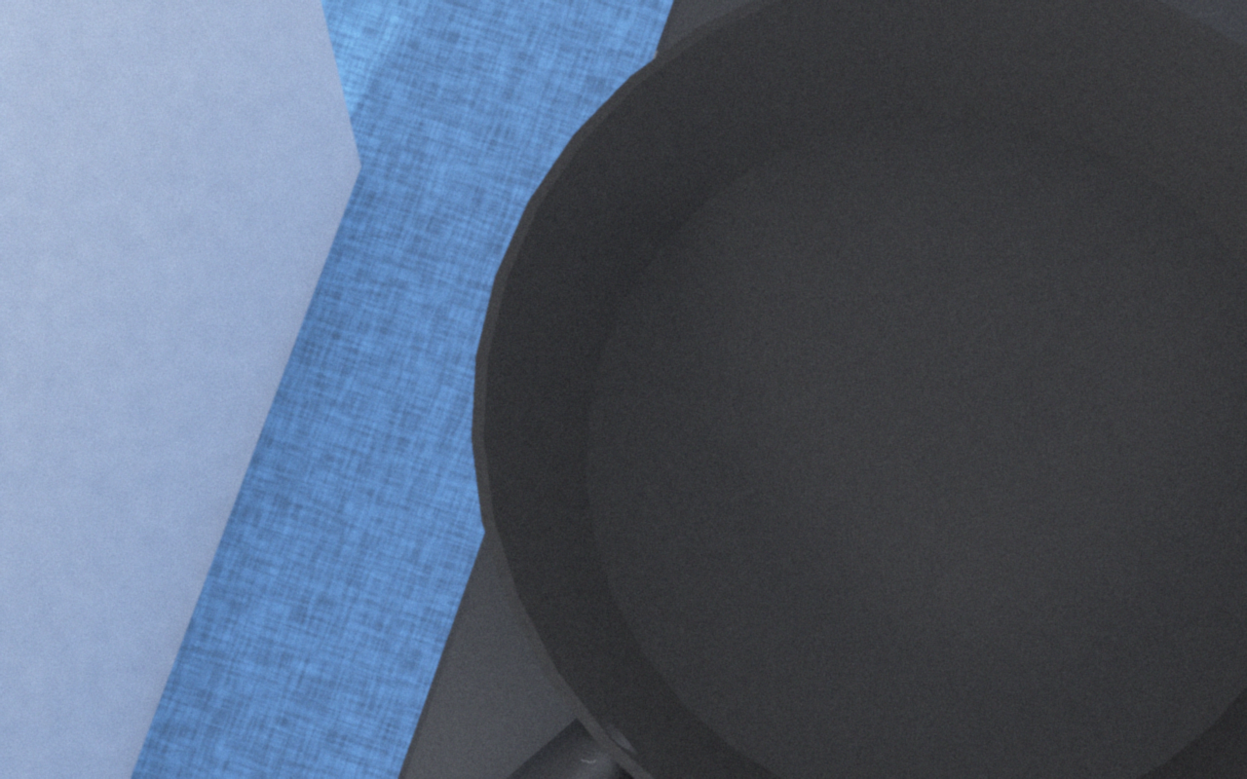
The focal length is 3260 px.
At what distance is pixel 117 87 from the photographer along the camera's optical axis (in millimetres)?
1193

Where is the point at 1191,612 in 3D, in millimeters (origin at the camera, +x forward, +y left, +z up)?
(817, -142, -56)

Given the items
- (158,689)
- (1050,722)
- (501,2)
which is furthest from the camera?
(501,2)

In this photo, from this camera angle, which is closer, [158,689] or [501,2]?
[158,689]

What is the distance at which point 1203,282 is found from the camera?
841 mm

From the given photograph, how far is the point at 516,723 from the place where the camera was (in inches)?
32.07

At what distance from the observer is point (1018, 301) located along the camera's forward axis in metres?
0.840

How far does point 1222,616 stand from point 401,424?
0.866 m

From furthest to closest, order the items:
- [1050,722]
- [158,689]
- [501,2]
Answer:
[501,2], [158,689], [1050,722]

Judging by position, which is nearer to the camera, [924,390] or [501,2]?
[924,390]

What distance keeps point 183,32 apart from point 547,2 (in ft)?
1.537

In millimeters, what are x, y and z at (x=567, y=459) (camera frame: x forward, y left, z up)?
(821, 14, -18)

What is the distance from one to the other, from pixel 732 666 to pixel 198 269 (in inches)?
25.06

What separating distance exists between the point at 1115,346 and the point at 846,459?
0.076 m

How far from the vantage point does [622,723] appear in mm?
778

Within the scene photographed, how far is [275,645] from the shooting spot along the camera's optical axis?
5.282 feet

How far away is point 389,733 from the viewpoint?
1.597 meters

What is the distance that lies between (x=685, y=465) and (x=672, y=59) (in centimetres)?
10.3

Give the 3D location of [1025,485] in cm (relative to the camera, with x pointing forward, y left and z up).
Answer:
(82.7, -10.2, -2.4)

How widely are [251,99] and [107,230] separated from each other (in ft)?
0.582

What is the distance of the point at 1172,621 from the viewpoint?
0.816 metres

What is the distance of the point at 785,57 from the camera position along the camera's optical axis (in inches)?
32.77

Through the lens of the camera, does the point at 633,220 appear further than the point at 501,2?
No
